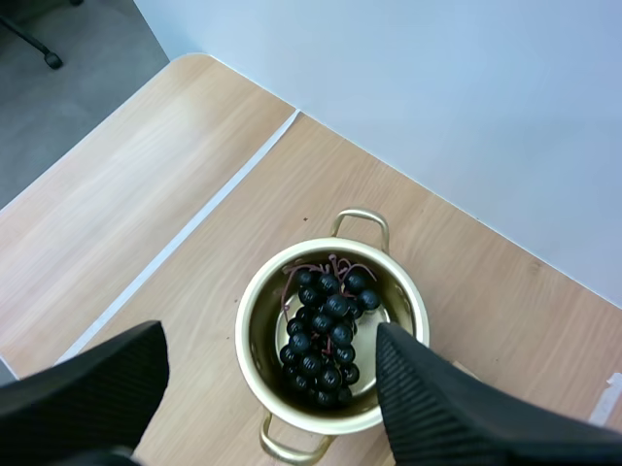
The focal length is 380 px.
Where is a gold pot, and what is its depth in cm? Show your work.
Pixel: (259, 324)
Edge pixels: (275, 256), (379, 422)
Apparent size = √((379 - 275)² + (422 - 256)²) = 196 px
Real size ≈ 16.5 cm
Distance = focal length × real size / apparent size = 380 × 16.5 / 196 = 32.0 cm
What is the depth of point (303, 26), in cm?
36.1
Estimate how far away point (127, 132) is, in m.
0.52
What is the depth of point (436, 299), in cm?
39.5
